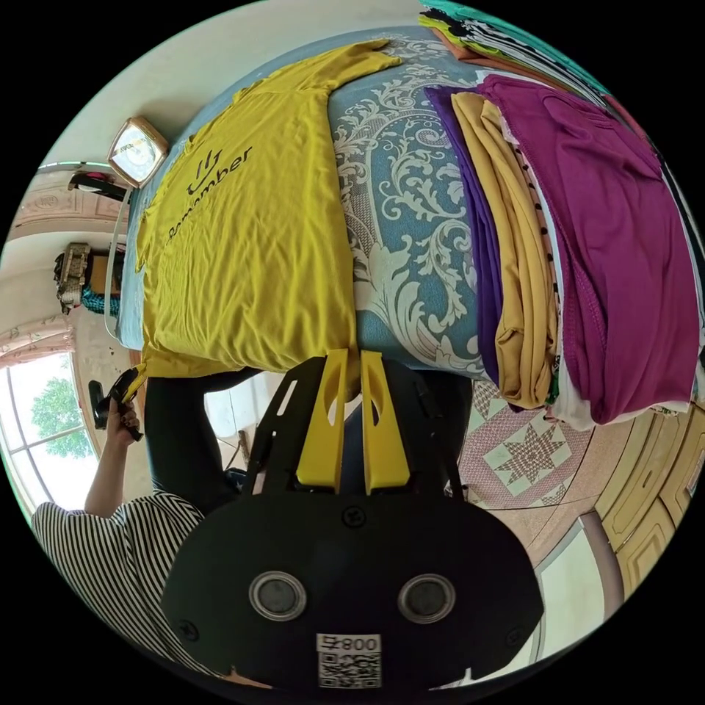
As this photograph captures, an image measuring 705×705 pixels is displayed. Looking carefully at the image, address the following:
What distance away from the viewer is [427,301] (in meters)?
0.174

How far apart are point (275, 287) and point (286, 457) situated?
0.215 m

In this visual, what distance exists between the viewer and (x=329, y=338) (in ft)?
0.657

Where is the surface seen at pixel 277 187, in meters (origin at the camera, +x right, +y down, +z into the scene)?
(-0.111, -0.238, 0.215)

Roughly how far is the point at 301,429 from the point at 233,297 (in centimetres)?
26.3

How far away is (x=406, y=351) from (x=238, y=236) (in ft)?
0.955

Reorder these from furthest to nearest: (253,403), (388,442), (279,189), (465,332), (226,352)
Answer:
(253,403) → (226,352) → (279,189) → (465,332) → (388,442)

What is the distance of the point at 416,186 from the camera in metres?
0.162

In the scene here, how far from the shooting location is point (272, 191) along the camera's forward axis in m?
0.219

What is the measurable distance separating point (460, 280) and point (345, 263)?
11.0 centimetres

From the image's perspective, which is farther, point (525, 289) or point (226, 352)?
point (226, 352)

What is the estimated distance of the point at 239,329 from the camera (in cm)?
25.4

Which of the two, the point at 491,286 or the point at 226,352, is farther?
the point at 226,352

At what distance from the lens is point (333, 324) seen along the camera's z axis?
0.653 ft

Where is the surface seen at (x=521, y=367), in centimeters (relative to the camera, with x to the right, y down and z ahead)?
(12.5, 0.6, 12.8)

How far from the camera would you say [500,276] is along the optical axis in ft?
0.439

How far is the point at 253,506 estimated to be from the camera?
0.044 m

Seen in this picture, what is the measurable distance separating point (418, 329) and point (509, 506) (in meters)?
1.171

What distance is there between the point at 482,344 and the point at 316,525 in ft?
0.580

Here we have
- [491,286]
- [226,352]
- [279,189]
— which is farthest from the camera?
[226,352]

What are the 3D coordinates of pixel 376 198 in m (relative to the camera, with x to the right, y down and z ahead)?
(0.020, -0.169, 0.179)

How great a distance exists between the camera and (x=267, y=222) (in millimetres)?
224

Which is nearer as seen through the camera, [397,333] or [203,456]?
[397,333]
